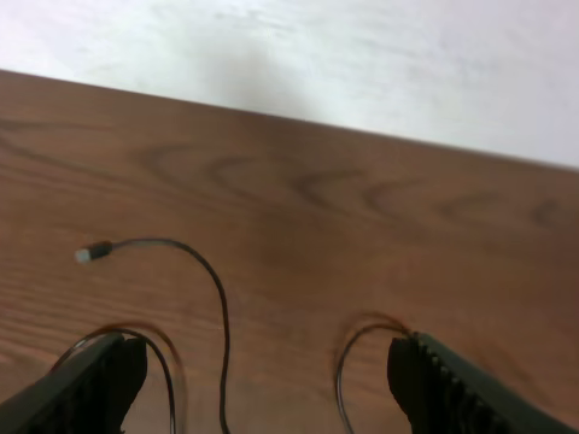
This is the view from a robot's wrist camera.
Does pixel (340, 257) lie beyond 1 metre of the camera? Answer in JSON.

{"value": false}

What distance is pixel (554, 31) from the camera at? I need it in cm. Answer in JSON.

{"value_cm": 40.5}

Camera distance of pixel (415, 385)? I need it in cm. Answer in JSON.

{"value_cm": 9.3}

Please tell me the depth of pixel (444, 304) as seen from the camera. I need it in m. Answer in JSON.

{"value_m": 0.470}

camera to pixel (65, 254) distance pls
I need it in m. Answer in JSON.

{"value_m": 0.414}

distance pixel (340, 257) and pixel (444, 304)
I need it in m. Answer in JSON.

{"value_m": 0.134}

